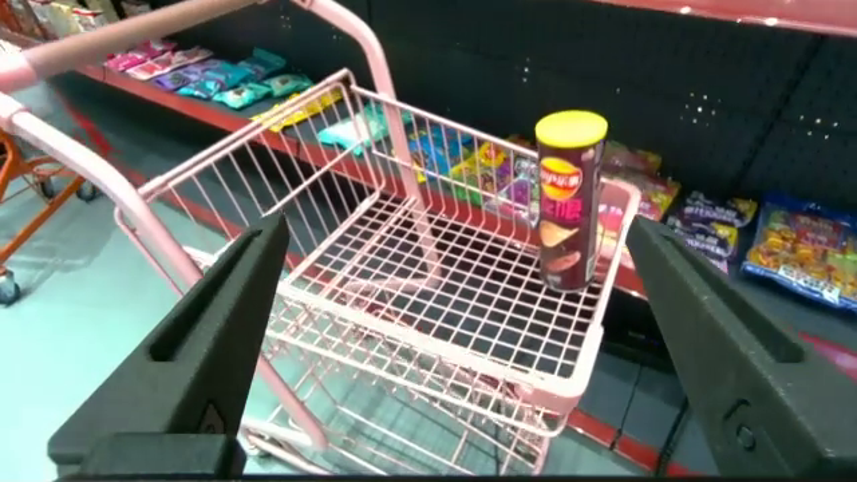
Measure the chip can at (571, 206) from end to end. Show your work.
Actual size ≈ 21.5 cm
Edge pixels: (571, 110), (571, 291)
Apparent size = 291 − 110 = 181 px
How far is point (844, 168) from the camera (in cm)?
71.3
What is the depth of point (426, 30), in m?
0.96
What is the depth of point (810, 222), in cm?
72.1
